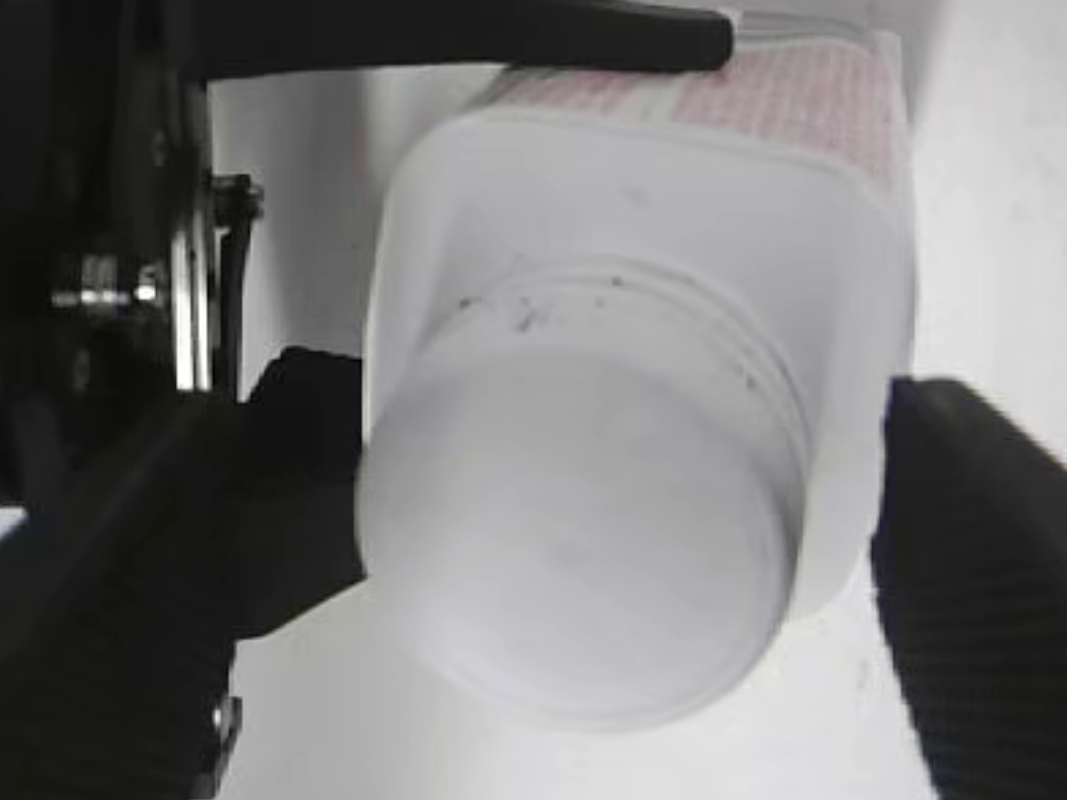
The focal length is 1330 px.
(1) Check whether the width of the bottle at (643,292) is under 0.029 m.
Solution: No.
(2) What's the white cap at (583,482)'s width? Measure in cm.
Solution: 3.4 cm.
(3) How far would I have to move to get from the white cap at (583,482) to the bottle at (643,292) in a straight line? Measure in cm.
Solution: 1.6 cm.
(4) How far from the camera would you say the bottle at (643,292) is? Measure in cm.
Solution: 10.7 cm.
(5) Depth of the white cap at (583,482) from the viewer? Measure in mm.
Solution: 99 mm.
